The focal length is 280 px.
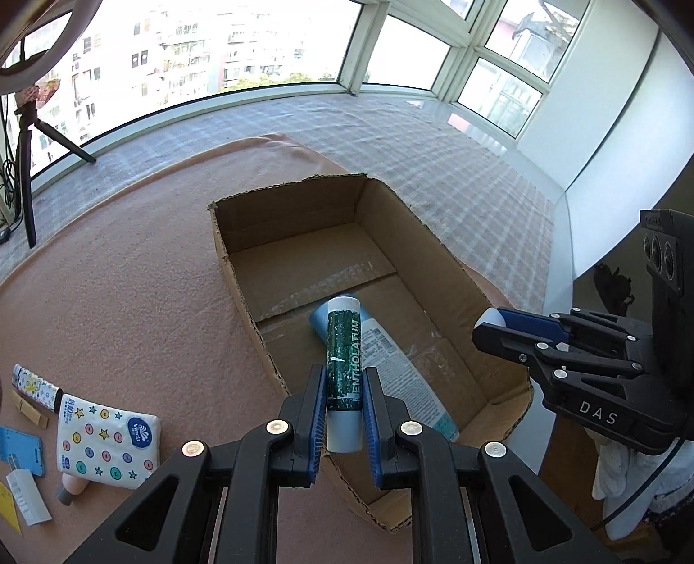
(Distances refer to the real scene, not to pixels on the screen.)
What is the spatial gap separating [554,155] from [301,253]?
133.8 centimetres

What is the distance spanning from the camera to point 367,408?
91 mm

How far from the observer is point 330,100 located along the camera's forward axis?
0.62 metres

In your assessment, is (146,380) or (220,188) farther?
(220,188)

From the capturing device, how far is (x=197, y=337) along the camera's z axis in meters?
0.20

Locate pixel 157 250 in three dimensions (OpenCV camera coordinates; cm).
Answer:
(-19.0, -3.5, 23.0)

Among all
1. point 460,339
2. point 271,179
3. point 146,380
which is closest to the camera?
point 146,380

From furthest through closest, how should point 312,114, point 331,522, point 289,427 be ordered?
point 312,114, point 331,522, point 289,427

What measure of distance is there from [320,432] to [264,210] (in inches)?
7.98

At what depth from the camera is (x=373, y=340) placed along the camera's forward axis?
0.637 feet

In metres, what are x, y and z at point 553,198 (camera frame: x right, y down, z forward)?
(0.725, -0.307, 0.747)

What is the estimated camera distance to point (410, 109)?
77.4 cm

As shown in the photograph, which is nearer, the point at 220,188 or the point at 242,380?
the point at 242,380

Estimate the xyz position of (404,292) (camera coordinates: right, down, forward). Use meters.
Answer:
(0.058, 0.010, 0.273)

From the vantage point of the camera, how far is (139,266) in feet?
0.70

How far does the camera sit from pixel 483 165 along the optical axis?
63.3 centimetres

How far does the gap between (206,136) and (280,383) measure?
441mm

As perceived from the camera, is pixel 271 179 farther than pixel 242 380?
Yes

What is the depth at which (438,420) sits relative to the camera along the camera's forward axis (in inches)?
6.59

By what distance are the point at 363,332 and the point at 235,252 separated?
143mm

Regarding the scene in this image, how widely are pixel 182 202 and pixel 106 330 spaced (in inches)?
6.80

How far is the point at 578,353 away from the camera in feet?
0.34

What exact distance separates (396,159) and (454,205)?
13.8cm
